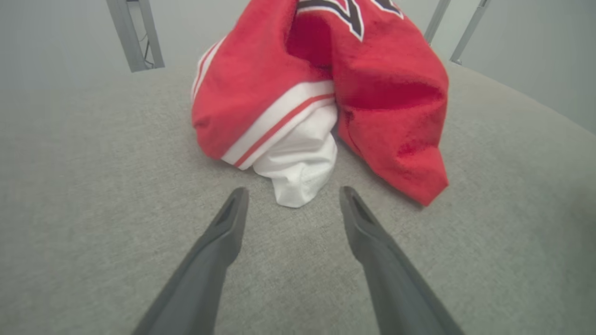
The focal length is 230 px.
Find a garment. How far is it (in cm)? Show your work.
Location: (316, 89)
Edge pixels: (192, 103), (446, 103)
Span in pixels = 446 - 192 = 254 px
Physical span ≈ 15.8 cm
Depth = focal length * physical span / span in pixels = 230 * 15.8 / 254 = 14.3 cm
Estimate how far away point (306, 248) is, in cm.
12.7
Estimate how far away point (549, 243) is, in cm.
16.4
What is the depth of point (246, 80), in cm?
13.2
